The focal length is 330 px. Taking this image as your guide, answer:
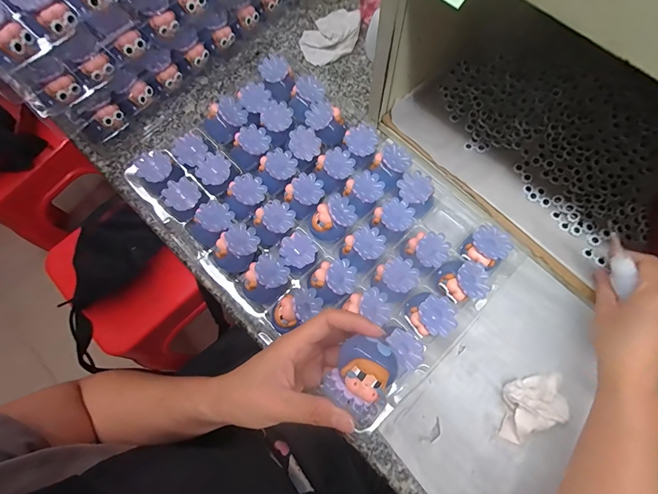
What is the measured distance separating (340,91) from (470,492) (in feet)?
1.60

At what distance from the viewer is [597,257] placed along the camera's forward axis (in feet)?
1.15

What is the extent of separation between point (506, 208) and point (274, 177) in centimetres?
26.8

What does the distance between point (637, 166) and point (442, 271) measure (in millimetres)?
284

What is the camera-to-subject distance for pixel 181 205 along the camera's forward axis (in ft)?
1.20

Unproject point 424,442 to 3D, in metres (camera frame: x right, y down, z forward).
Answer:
(0.092, 0.189, 0.313)

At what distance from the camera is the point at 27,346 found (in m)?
1.66

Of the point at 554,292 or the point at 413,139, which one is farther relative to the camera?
the point at 413,139

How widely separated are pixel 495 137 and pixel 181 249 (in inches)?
15.99

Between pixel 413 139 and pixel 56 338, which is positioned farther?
pixel 56 338

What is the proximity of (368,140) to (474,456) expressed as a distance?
0.34 metres

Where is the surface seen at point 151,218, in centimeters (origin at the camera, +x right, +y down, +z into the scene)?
(-22.1, -3.5, 40.9)

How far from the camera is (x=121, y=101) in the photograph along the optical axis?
16.87 inches

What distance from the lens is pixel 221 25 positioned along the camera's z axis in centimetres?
45.7

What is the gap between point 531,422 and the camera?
0.30m

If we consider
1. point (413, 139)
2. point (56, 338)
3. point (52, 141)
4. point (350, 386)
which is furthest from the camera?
point (56, 338)

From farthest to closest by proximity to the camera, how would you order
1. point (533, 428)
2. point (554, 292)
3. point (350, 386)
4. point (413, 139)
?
point (413, 139) → point (554, 292) → point (533, 428) → point (350, 386)

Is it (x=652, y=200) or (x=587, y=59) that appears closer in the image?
(x=652, y=200)

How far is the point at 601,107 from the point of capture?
1.366ft

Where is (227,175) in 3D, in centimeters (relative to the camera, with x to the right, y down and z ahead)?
(-11.7, -8.2, 37.8)

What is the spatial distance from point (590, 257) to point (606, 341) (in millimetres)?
107

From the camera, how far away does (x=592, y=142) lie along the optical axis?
40.0 centimetres

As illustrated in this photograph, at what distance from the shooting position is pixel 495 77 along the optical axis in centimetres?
43.6
